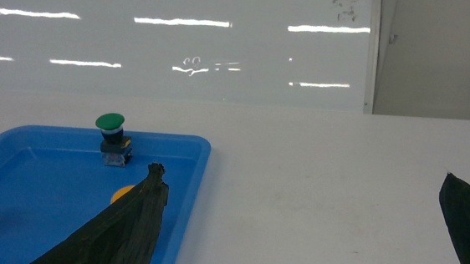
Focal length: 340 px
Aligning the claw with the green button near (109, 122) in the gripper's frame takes 242mm to the left and 180mm down.
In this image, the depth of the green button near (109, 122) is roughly 469mm.
